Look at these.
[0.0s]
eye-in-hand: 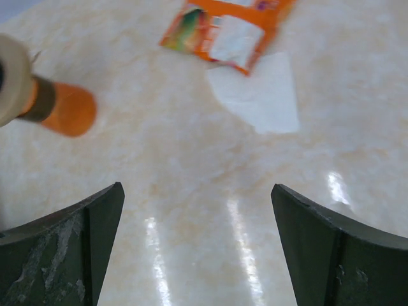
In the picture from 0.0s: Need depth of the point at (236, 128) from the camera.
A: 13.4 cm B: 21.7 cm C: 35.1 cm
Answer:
C
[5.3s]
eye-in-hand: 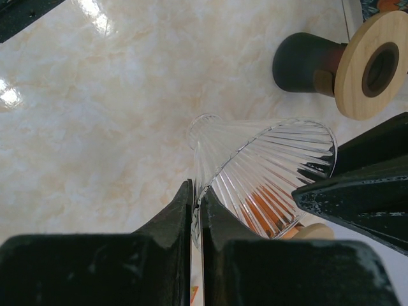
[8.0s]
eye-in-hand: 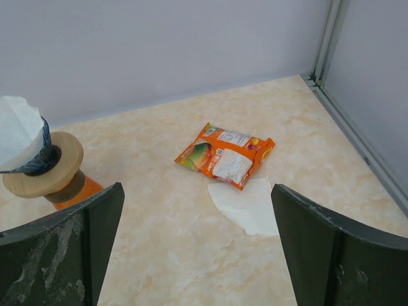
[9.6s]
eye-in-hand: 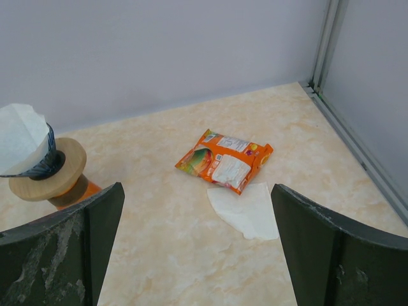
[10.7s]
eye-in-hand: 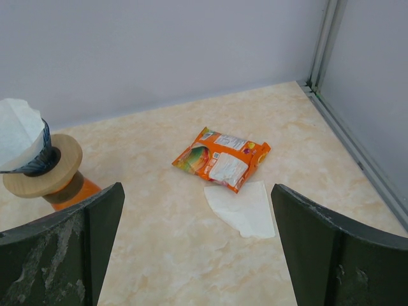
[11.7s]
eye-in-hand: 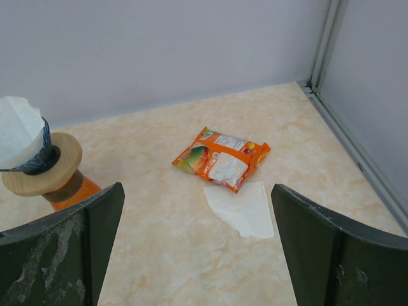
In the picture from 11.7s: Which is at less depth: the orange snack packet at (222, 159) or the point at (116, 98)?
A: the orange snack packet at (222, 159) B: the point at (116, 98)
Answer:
A
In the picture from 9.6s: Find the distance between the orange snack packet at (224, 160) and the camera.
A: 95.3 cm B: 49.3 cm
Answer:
B
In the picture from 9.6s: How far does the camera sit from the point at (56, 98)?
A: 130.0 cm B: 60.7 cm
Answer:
B
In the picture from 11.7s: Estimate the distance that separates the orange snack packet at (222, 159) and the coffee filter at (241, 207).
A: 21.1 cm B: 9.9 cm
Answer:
B
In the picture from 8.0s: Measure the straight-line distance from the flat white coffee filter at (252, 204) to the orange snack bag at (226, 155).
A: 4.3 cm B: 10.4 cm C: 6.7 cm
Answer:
B
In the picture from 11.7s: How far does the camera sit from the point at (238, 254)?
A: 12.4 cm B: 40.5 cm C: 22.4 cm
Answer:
B
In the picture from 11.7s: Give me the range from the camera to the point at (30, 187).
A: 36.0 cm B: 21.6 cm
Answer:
A
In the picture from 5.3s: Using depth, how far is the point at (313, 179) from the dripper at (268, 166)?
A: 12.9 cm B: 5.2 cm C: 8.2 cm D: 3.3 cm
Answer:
D
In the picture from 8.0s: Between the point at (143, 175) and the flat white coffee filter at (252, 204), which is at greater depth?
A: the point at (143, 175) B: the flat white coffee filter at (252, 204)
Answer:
A
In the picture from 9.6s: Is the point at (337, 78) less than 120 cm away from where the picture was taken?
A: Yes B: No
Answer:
A
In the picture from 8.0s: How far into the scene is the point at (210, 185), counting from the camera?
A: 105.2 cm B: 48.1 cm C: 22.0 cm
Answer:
B
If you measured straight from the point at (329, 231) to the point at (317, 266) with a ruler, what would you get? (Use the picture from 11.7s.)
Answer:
1.8 cm
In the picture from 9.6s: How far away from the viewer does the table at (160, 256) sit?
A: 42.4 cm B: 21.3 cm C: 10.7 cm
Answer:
A
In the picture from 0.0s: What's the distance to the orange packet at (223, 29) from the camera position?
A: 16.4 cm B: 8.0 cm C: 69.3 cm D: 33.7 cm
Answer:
D
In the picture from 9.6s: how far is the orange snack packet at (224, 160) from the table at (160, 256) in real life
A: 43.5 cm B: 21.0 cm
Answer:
B
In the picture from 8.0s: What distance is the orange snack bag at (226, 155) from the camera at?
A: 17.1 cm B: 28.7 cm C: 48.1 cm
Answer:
C
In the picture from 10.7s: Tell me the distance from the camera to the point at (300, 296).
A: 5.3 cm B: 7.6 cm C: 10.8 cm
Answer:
C
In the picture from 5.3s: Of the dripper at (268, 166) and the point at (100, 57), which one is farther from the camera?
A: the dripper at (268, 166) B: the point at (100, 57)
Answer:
B
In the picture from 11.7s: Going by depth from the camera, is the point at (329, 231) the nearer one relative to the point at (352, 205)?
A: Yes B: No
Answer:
A
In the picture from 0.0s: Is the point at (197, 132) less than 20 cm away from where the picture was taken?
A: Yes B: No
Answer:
B
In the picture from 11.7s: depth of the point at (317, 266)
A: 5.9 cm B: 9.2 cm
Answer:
B
